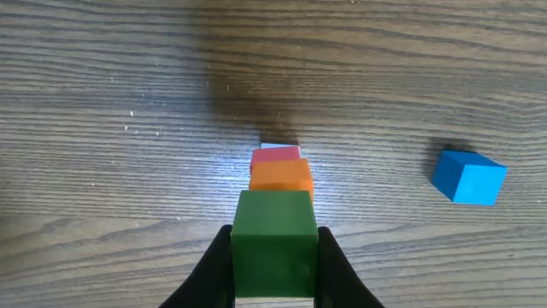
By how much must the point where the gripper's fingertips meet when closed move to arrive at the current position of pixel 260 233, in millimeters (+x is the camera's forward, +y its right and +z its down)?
(-14, -4, -7)

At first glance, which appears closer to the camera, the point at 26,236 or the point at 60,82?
the point at 60,82

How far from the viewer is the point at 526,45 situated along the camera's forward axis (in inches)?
6.59

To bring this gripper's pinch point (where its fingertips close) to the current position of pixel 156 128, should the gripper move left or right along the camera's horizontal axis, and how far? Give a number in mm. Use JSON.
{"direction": "left", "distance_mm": 77}

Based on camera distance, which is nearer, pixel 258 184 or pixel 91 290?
pixel 258 184

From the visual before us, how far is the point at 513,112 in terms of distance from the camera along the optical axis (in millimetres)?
180

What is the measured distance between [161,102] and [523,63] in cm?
22.7

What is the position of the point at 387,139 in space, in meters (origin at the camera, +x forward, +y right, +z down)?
(0.187, 0.077, -0.011)

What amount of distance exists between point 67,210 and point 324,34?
0.218 m

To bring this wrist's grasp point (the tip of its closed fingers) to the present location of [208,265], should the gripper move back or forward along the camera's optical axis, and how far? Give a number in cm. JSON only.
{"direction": "back", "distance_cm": 2.5}

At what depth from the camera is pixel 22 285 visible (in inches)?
9.02

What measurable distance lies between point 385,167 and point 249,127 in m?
0.097

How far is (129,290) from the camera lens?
0.755ft

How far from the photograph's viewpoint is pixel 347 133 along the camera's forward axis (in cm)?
18.5

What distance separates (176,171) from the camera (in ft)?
0.642

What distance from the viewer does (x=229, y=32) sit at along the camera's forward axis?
16.6cm

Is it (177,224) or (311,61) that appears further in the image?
(177,224)

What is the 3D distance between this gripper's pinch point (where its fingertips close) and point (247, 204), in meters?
0.016

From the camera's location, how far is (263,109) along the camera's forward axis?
0.594ft

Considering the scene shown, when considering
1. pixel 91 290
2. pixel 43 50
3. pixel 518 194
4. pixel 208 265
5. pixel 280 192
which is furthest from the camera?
pixel 91 290

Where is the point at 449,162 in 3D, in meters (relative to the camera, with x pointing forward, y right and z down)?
(0.179, 0.114, 0.003)

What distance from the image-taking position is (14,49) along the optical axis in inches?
6.72

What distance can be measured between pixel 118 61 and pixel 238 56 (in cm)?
7.4

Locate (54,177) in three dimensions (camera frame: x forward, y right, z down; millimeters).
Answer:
(198, -155, 15)

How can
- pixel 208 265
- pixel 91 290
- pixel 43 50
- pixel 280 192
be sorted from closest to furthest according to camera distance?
pixel 208 265
pixel 280 192
pixel 43 50
pixel 91 290

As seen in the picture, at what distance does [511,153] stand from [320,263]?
0.185 metres

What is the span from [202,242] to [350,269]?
0.163m
